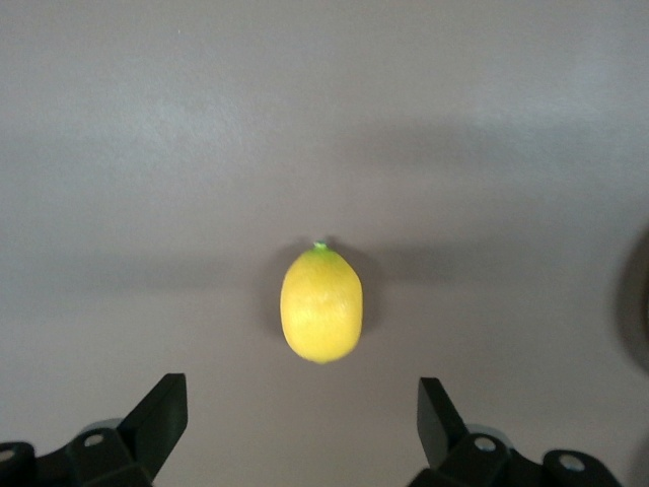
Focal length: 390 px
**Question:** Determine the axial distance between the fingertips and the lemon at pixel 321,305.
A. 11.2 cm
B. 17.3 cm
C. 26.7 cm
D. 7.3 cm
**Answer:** A. 11.2 cm

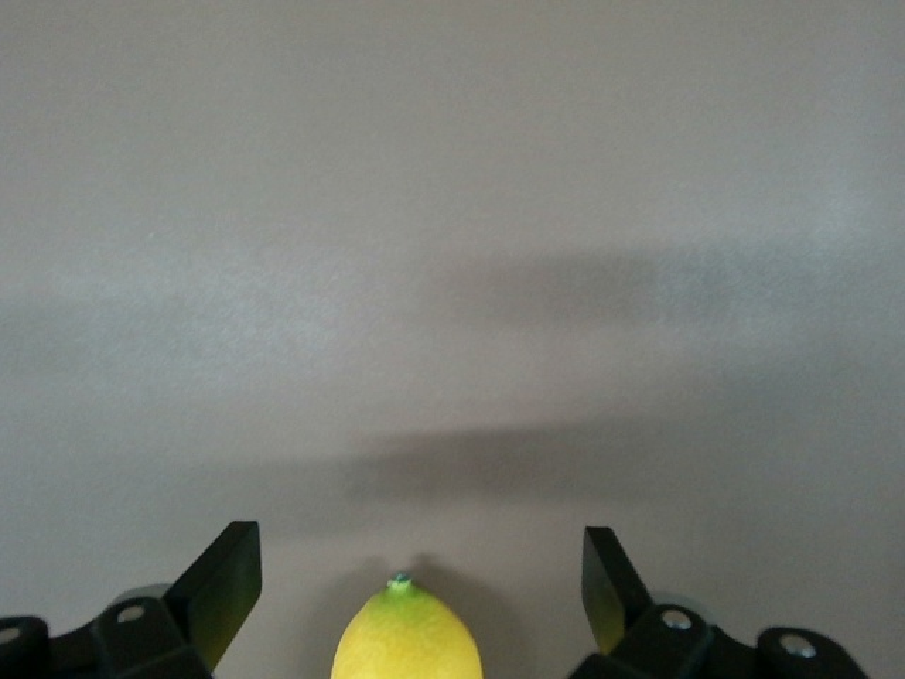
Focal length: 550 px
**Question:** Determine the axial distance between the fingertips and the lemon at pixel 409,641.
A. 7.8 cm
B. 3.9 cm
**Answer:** B. 3.9 cm

